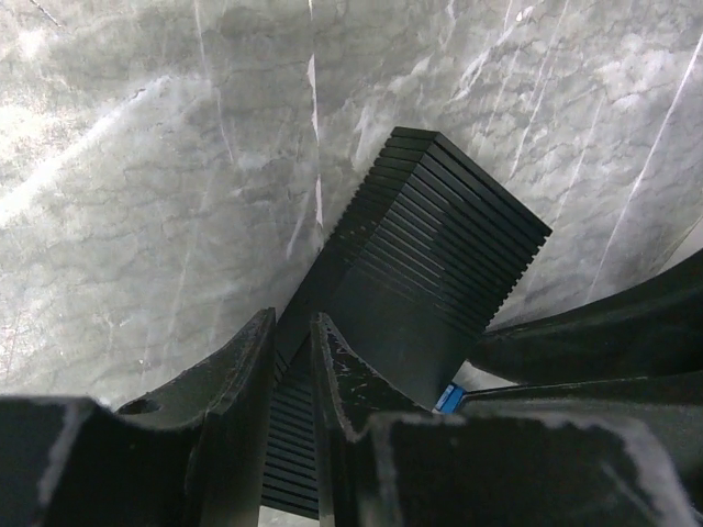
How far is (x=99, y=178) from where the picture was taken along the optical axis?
0.138 metres

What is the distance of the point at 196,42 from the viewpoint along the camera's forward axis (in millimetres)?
139

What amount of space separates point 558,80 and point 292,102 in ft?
0.372

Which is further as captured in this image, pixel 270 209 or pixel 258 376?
pixel 270 209

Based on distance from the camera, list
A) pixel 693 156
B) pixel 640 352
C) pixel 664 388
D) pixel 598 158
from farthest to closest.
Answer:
pixel 693 156, pixel 598 158, pixel 640 352, pixel 664 388

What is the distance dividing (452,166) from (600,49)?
0.102m

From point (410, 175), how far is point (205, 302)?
8.1 centimetres

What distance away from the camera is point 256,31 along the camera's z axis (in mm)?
145

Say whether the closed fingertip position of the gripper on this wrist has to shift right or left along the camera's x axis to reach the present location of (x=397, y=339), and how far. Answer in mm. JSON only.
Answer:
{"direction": "right", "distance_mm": 34}

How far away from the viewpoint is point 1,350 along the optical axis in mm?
139

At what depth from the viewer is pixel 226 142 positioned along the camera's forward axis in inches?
5.93

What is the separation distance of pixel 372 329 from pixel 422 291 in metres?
0.022

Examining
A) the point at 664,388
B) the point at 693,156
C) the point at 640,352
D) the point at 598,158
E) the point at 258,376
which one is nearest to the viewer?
the point at 258,376

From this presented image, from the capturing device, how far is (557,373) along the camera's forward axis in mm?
206

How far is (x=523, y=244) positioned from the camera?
6.97 inches

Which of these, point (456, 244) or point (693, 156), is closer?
point (456, 244)

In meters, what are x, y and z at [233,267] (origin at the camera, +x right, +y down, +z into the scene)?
(-0.041, 0.001, 0.163)

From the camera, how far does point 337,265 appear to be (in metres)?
0.159

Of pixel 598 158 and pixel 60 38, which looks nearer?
pixel 60 38

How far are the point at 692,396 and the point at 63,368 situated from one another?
0.637ft

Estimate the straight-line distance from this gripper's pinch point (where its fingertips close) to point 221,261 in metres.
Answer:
0.035

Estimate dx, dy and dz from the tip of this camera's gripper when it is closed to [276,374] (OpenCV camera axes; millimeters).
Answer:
(-6, 18, 5)

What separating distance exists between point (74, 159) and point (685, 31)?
10.01 inches

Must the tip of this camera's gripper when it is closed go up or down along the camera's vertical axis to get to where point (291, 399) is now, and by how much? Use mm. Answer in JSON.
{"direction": "down", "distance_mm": 26}

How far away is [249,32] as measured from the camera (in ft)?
0.475

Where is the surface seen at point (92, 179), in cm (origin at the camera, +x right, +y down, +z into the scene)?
(-7.8, -2.5, 13.7)

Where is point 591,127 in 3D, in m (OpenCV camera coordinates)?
(0.103, -0.059, 0.213)
